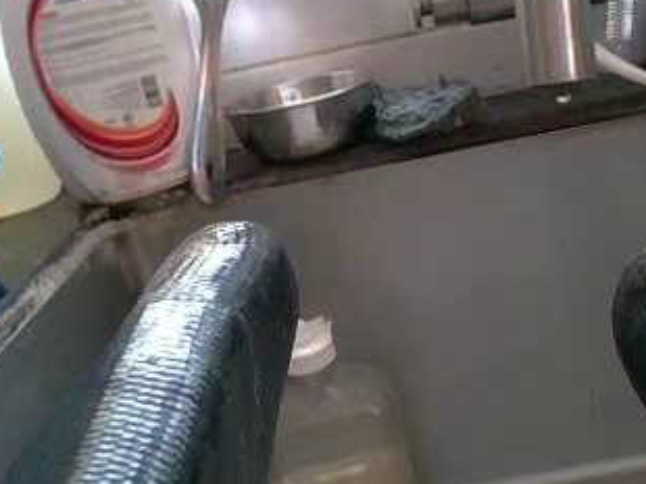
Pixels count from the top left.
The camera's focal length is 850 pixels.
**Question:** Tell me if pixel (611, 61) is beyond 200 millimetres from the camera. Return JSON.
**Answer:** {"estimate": true}

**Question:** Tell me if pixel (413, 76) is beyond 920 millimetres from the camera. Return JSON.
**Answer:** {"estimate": false}

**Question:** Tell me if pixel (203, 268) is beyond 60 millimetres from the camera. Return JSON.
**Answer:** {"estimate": true}

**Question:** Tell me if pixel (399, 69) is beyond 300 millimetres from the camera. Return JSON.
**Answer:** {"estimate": true}

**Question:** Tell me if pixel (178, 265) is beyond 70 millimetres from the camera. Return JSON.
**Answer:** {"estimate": true}

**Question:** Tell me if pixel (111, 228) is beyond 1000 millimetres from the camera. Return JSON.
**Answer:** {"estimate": false}

